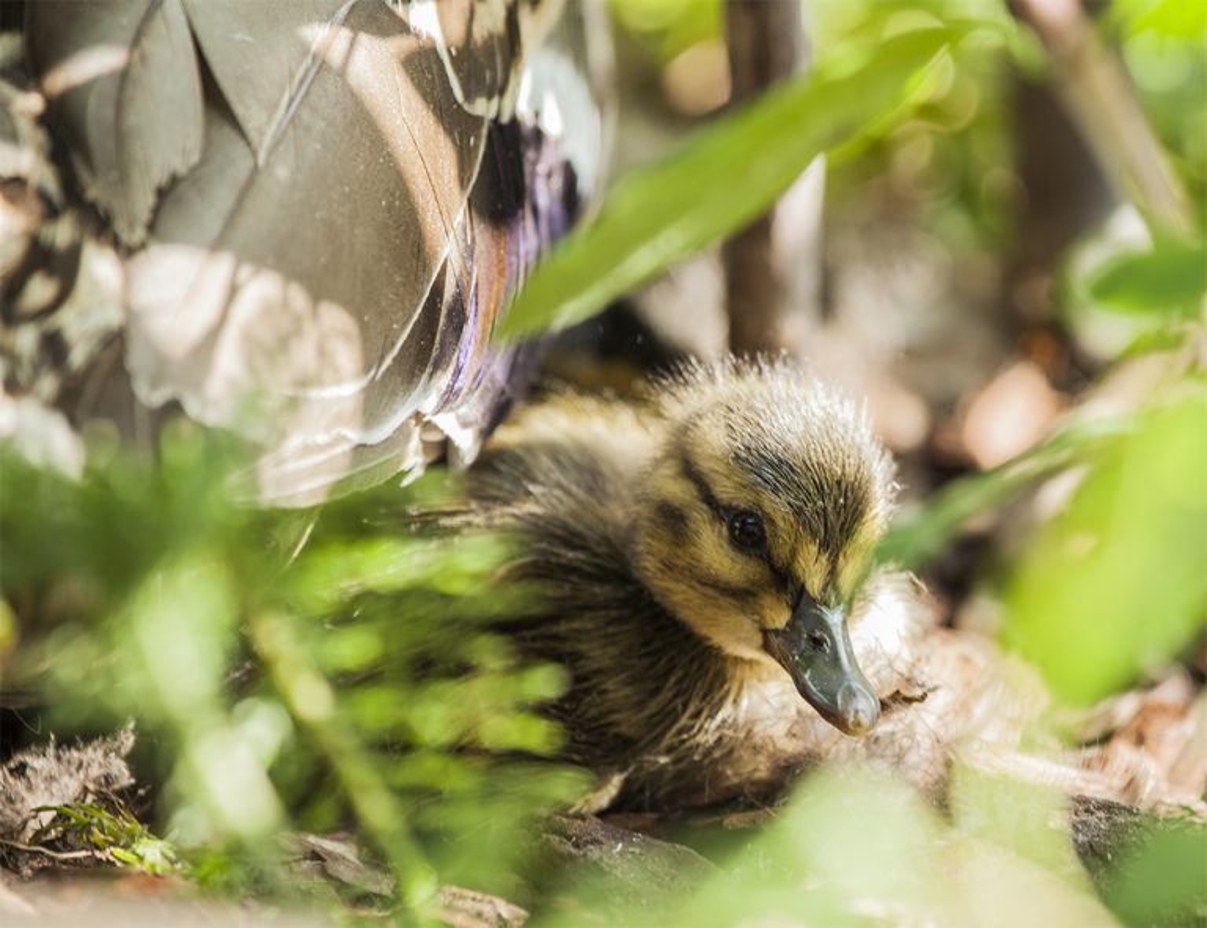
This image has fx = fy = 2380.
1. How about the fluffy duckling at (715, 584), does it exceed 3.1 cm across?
Yes.
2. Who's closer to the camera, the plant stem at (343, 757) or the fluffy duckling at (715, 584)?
The plant stem.
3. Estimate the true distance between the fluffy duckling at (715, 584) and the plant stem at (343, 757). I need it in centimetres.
Approximately 6.8 cm.
